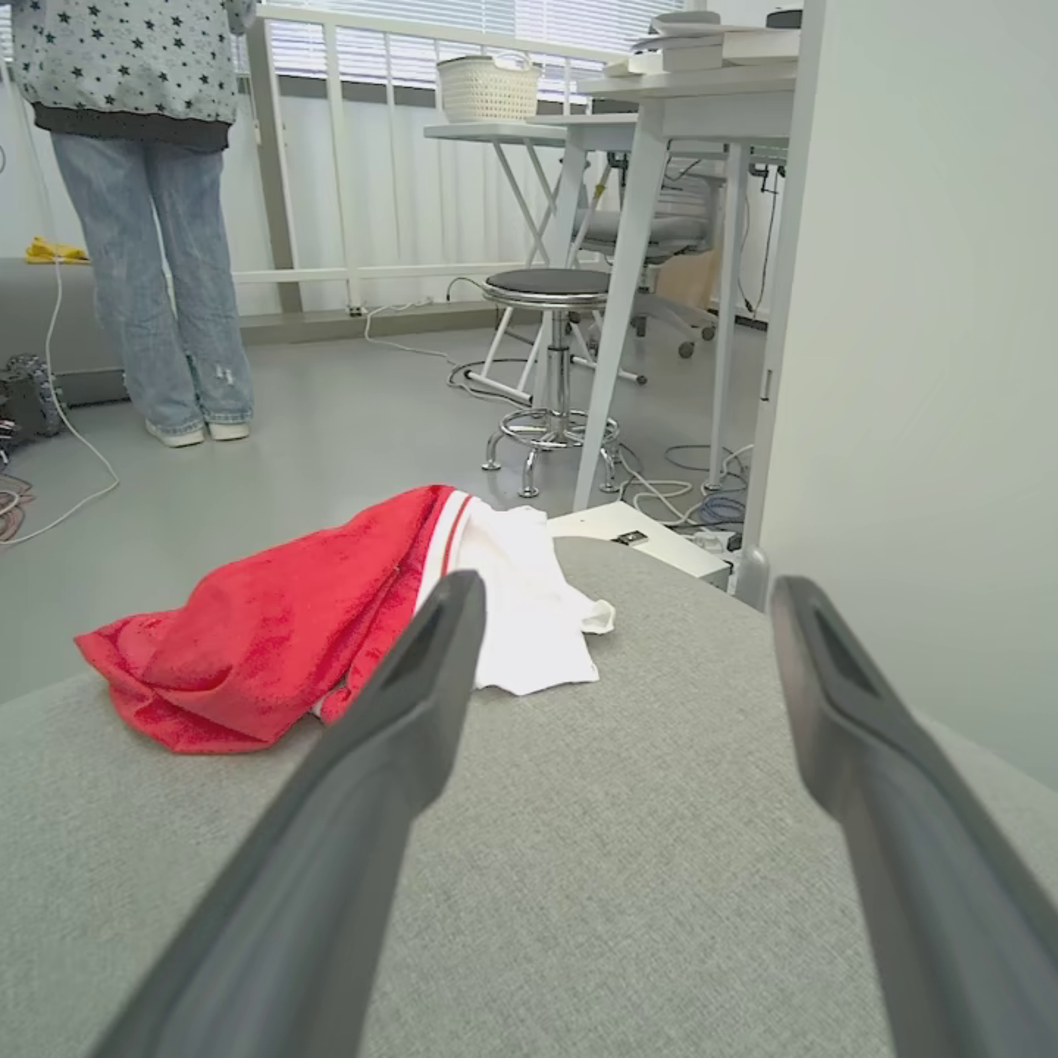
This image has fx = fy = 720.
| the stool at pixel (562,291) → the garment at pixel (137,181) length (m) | 0.94 |
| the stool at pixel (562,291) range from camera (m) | 1.42 |
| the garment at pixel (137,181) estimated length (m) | 0.64 |
